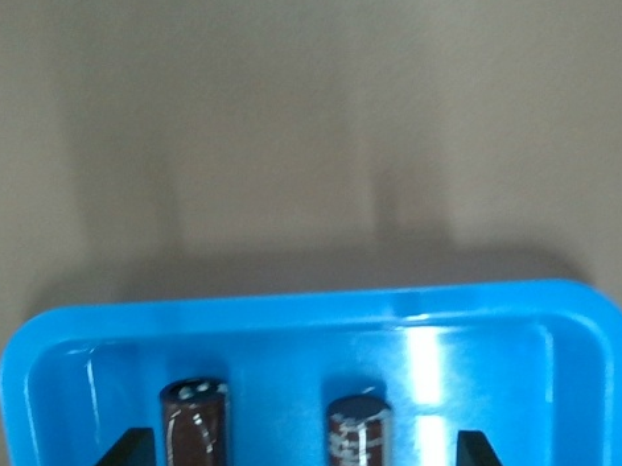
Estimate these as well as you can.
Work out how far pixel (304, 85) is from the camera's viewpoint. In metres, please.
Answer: Relative to the camera, pixel (304, 85) sits at a depth of 0.221 metres.
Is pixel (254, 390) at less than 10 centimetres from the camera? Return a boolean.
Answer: false
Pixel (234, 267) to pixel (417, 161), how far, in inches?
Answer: Going straight from pixel (234, 267) to pixel (417, 161) covers 3.7 inches.
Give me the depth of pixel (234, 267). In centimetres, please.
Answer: The estimated depth of pixel (234, 267) from the camera is 23.3 centimetres.
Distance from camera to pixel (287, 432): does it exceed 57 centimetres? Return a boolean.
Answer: false
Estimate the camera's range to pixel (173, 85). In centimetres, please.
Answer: The range from the camera to pixel (173, 85) is 22.6 centimetres.
